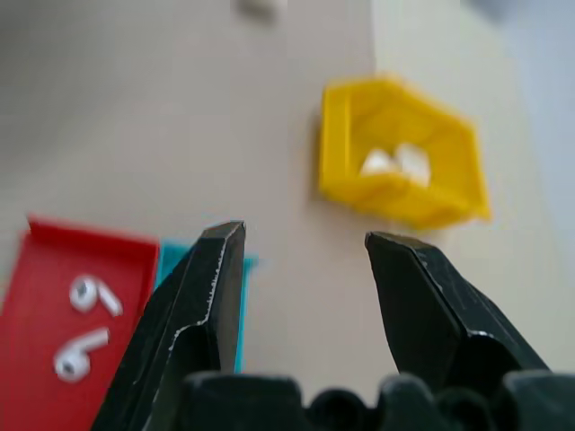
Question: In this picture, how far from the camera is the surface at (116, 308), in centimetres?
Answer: Roughly 22 centimetres from the viewpoint.

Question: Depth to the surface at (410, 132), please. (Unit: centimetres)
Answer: About 39 centimetres.

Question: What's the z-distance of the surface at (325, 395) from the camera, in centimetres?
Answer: The depth is 6 centimetres.

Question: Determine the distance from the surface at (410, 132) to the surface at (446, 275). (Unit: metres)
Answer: Around 0.35 metres.

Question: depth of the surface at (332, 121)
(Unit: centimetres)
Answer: Close to 34 centimetres.

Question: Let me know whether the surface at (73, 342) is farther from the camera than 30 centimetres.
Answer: No

